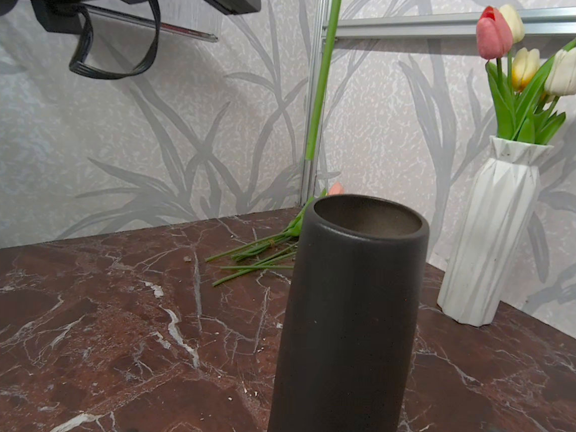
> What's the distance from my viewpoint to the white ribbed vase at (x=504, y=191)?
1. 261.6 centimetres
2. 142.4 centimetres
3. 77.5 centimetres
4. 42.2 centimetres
4
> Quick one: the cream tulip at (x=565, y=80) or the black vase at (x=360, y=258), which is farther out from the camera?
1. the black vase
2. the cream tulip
2
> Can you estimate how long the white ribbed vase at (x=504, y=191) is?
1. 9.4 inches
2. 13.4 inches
1
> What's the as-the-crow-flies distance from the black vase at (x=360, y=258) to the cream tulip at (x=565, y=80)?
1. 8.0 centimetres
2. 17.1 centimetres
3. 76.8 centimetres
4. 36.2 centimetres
4
